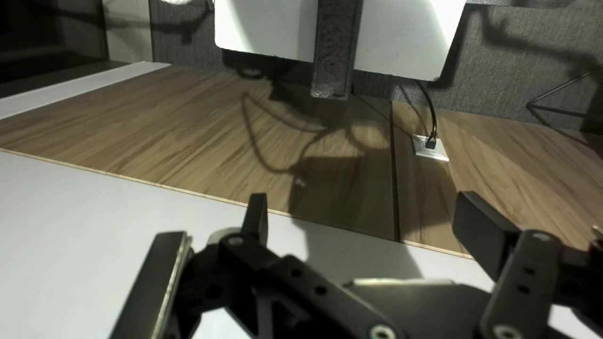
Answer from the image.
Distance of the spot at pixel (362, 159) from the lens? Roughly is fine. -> 33 inches
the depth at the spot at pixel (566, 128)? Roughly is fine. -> 50 inches
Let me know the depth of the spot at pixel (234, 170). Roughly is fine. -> 29 inches
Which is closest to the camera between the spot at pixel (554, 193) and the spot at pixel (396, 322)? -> The spot at pixel (396, 322)
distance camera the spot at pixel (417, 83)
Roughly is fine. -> 53 inches
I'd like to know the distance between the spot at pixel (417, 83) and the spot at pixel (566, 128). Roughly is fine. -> 22 inches
